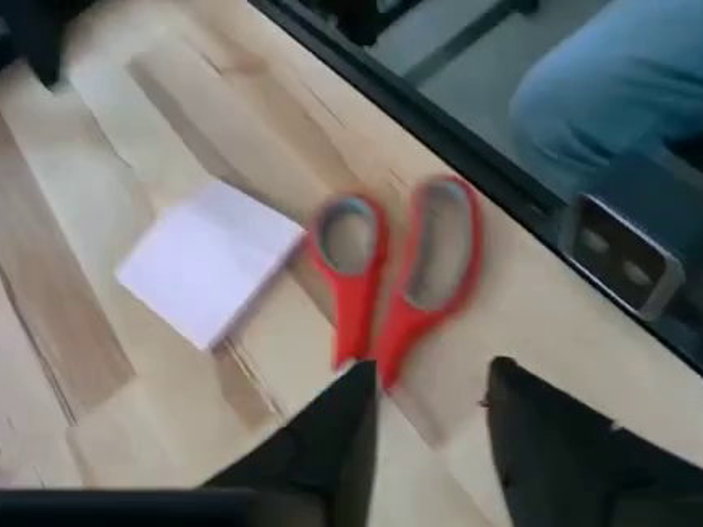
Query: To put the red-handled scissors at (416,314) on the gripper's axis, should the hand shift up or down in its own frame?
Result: To aim directly at the red-handled scissors at (416,314), the end effector must shift, in its own frame, down.
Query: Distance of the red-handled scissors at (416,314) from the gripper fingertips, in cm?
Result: The red-handled scissors at (416,314) sit 12.1 centimetres from the gripper's fingertips.
